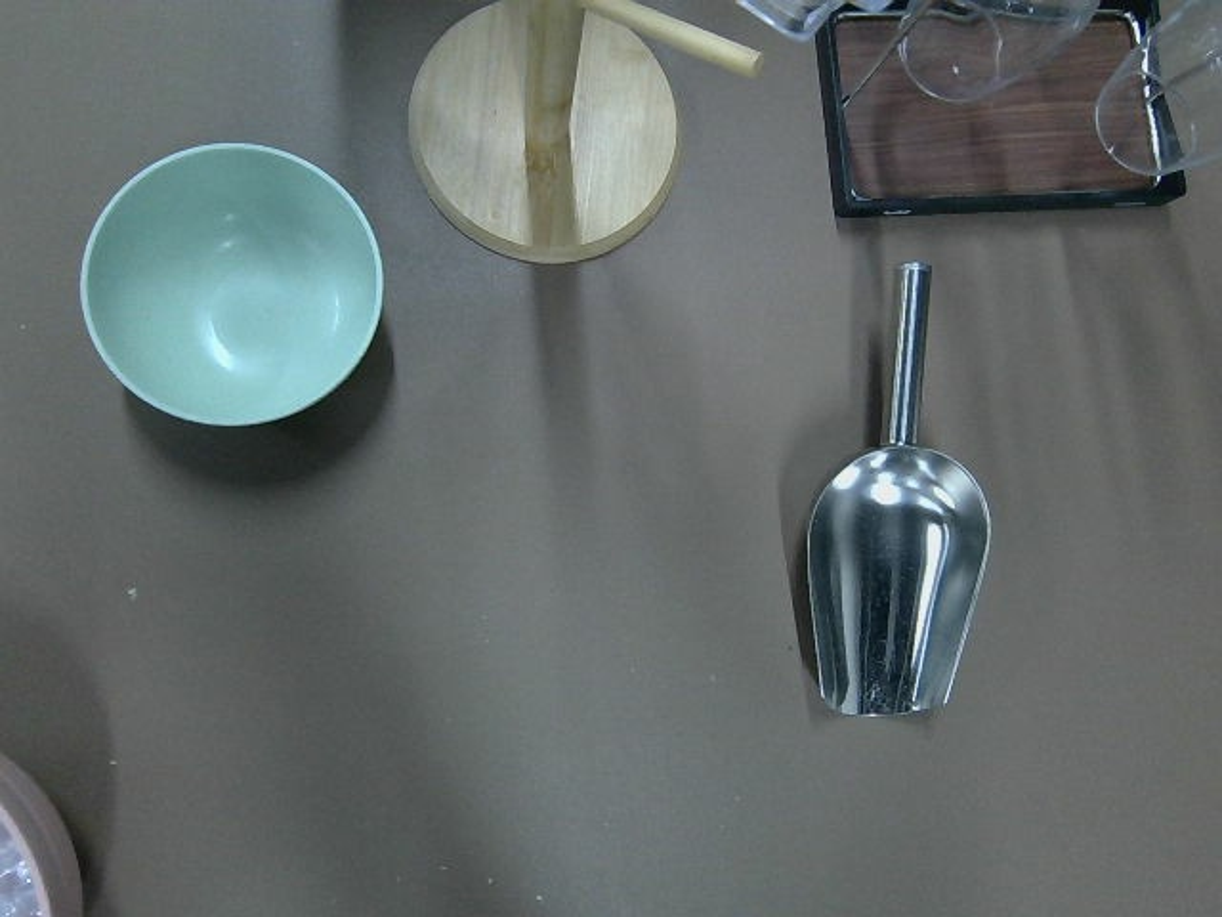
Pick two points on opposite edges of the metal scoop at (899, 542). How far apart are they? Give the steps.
Actual size ~ 23.2 cm
Endpoints: (899, 270), (899, 713)
Apparent size = 713 - 270 = 443 px
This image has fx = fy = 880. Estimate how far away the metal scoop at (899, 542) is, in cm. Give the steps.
Depth = focal length * actual size / apparent size = 880 * 23.2 / 443 = 46.1 cm
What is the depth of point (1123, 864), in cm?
48.6
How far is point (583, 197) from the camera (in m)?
0.479
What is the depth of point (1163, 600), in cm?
50.5
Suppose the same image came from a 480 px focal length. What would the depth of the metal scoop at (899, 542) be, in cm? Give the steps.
Depth = focal length * actual size / apparent size = 480 * 23.2 / 443 = 25.1 cm
